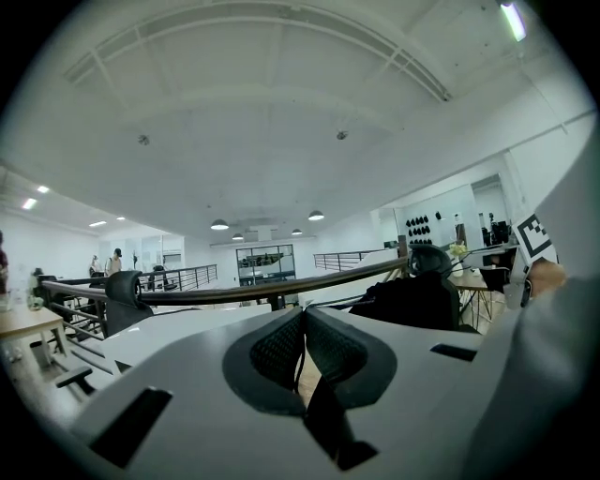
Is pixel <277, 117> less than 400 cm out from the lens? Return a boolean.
True
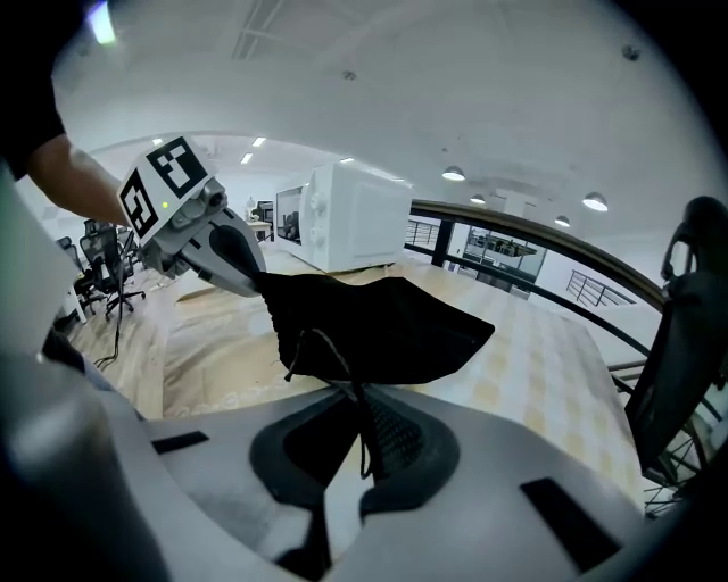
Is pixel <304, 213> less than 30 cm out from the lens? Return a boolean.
False
